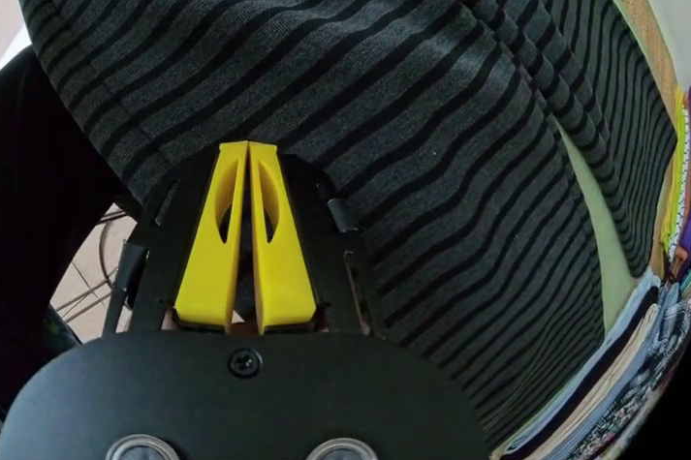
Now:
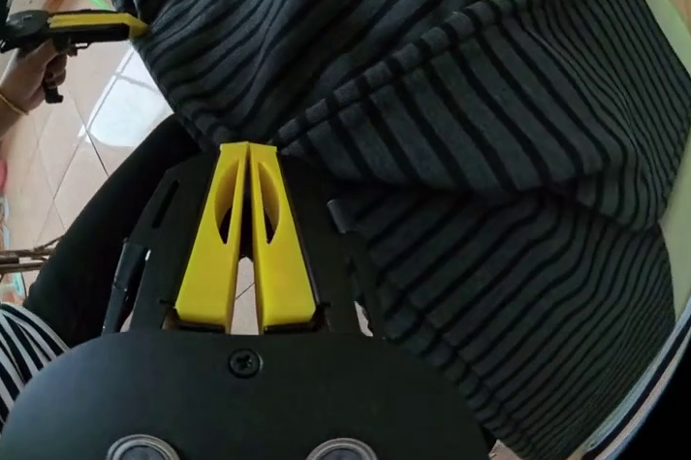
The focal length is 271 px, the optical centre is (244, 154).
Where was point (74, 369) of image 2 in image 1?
on the gripper
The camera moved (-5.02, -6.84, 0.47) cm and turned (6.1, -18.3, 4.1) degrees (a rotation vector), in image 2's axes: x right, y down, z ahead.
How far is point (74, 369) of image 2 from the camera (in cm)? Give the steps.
In image 1: it moves with the camera, so can't triangulate
Estimated depth: about 3.9 cm
